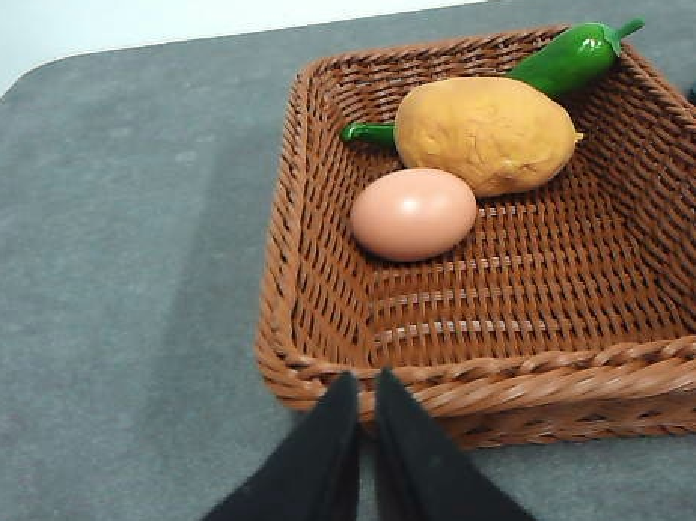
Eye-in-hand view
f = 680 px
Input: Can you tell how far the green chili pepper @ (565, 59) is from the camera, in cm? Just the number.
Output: 38.1
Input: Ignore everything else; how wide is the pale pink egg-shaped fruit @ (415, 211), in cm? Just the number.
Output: 5.9
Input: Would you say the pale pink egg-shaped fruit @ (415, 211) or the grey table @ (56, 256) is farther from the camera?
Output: grey table
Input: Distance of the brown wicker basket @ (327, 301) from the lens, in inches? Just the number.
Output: 10.7
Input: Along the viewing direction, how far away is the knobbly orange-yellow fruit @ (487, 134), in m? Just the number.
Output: 0.332
